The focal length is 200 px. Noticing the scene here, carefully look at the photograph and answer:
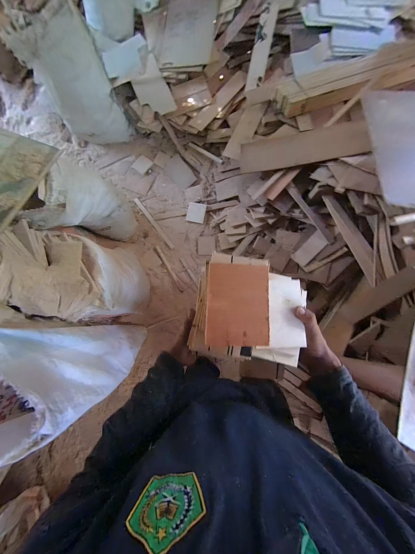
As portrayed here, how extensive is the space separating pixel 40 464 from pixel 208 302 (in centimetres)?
145.9

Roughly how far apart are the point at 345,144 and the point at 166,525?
54.67 inches

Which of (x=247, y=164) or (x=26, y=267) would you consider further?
(x=247, y=164)

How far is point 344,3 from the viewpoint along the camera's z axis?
48.57 inches

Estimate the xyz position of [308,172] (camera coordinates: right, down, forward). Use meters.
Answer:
(0.558, -0.576, 1.084)

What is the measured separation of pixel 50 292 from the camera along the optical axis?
2.095ft

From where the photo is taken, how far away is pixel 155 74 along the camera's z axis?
1359 mm

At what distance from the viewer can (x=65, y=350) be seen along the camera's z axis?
0.70 metres

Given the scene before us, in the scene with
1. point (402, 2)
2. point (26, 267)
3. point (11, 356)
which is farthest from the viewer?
point (402, 2)

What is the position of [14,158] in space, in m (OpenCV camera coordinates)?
(-0.530, -0.324, 0.539)

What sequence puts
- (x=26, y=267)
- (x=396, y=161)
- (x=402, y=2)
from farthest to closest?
(x=402, y=2)
(x=396, y=161)
(x=26, y=267)

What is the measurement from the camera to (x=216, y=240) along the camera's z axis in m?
1.36

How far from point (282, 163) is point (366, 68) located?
810mm

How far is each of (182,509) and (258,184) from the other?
1.33 m

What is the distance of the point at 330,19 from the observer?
1237mm

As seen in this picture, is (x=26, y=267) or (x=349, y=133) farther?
(x=349, y=133)

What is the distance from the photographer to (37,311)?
653 millimetres

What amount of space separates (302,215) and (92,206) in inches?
44.98

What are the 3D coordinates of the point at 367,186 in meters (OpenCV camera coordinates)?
(0.755, -0.427, 0.923)

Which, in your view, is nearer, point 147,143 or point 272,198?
point 272,198

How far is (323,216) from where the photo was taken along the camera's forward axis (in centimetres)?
109.5

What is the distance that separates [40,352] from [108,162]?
4.685 ft

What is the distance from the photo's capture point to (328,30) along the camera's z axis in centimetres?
118.1
